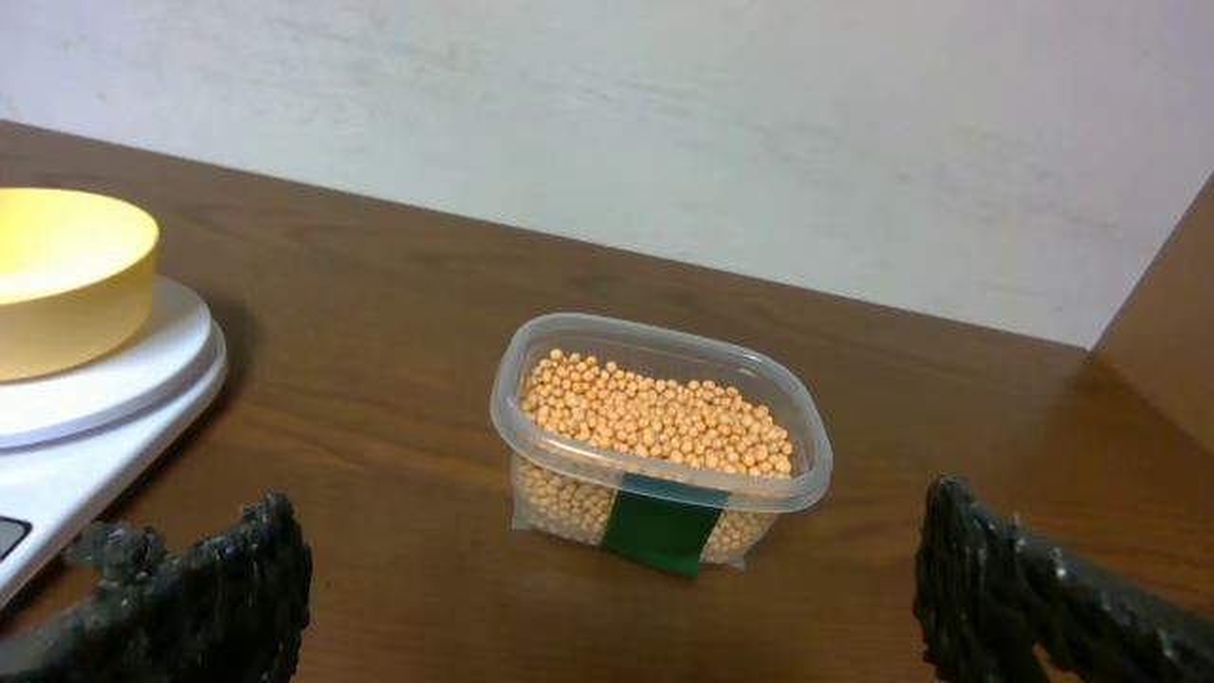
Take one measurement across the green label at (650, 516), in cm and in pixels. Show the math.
Physical size ≈ 4.7 cm
Edges: (613, 504), (709, 536)
Size in the image = √((709 − 613)² + (536 − 504)²) = 101 px
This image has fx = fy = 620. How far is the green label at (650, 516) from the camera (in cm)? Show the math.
Depth = focal length × physical size / size in the image = 620 × 4.7 / 101 = 28.9 cm
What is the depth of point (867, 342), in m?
0.545
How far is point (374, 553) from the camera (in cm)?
27.5
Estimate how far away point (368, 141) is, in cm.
57.2
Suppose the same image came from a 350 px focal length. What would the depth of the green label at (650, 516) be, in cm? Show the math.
Depth = focal length × physical size / size in the image = 350 × 4.7 / 101 = 16.3 cm
